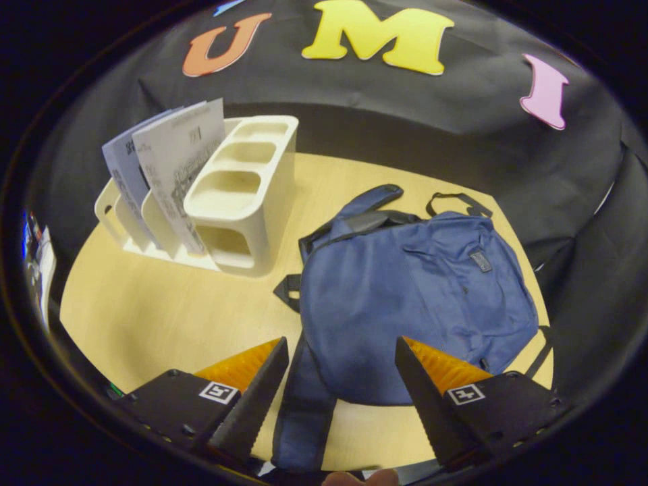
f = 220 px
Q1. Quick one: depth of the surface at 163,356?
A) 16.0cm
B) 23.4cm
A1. B

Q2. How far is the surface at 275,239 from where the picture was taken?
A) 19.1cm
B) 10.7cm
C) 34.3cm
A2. C

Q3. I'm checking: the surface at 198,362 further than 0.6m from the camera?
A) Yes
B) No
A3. B

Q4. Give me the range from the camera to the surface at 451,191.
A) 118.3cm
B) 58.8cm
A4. B

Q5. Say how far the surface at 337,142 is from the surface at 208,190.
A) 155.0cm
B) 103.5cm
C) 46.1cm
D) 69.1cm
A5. C

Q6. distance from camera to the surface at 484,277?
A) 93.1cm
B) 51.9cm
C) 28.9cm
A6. C

